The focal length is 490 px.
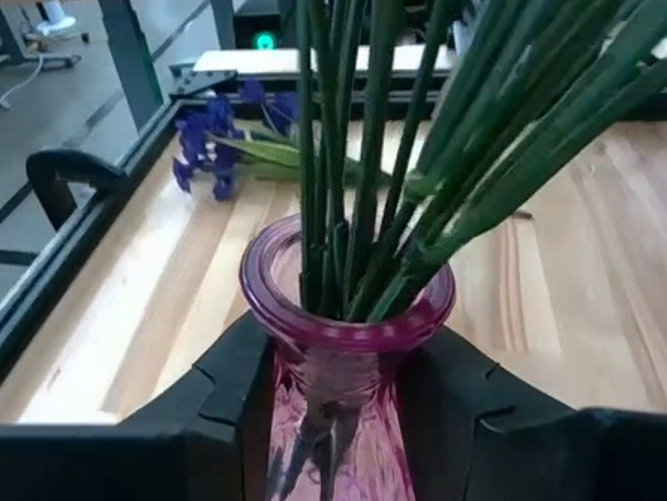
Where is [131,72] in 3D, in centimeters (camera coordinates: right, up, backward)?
(-62.6, 54.9, -143.7)

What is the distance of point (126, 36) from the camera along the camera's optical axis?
53.53 inches

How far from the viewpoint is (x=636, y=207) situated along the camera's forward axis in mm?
366

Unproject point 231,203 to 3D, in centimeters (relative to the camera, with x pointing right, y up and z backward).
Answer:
(-8.5, 3.9, -39.4)

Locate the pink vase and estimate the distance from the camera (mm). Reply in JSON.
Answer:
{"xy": [332, 347], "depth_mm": 79}

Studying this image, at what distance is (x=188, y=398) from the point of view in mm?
63

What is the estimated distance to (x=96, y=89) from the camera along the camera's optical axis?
2623 mm

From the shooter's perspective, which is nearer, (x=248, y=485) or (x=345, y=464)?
(x=248, y=485)

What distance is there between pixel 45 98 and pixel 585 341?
304.6 centimetres

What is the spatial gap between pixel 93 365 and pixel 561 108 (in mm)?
291

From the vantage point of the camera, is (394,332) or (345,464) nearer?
(394,332)

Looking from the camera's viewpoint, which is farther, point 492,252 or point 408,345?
point 492,252

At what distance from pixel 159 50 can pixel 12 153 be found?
1.148 metres

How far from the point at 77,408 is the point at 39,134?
2521mm

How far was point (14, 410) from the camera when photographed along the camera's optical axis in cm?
26.0

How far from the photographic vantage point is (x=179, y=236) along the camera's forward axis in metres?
0.367

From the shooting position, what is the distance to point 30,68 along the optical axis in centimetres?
292.4

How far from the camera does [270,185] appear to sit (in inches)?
16.08
